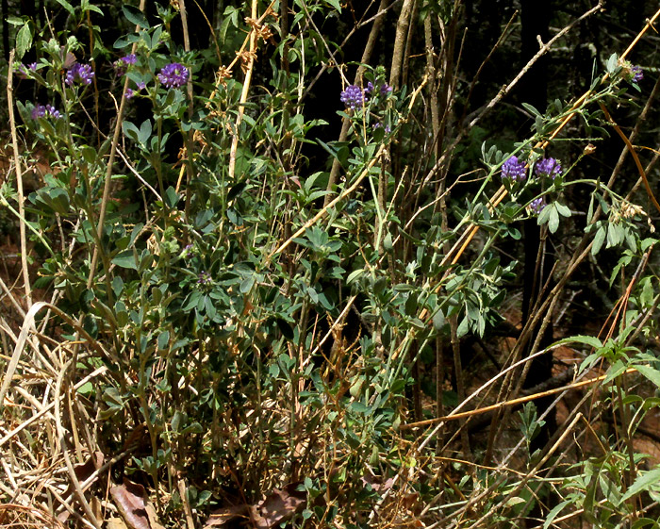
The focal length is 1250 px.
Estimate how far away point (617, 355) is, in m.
0.980
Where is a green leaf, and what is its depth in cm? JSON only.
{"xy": [583, 340], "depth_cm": 98.6}
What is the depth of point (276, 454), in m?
1.081
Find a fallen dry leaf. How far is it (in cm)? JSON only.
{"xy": [228, 516], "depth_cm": 102.2}
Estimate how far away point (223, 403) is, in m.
1.043
